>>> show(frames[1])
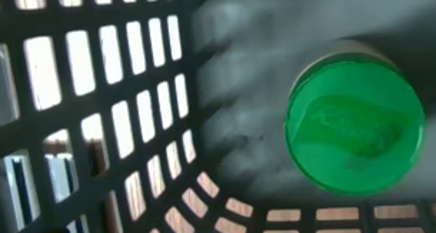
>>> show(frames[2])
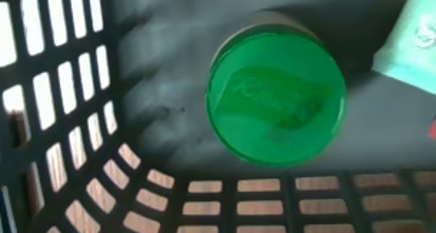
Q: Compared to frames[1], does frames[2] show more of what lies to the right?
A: Yes
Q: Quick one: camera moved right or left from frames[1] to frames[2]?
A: Right
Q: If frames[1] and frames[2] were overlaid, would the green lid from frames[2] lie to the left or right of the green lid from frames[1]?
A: Left
